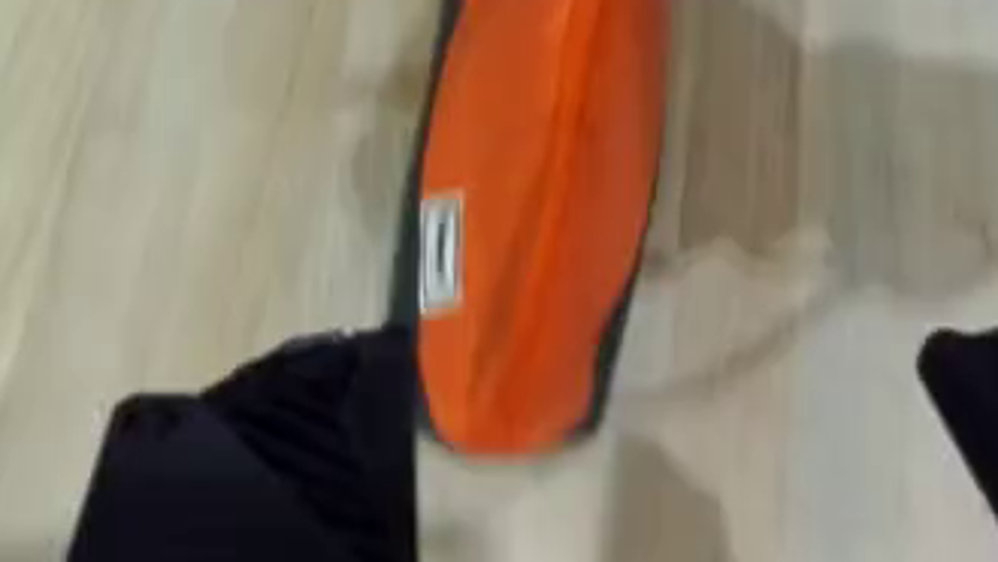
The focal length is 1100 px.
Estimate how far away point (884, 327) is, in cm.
41.0
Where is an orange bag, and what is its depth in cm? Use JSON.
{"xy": [527, 213], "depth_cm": 31.9}
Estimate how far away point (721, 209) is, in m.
0.42
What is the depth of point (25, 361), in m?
0.38
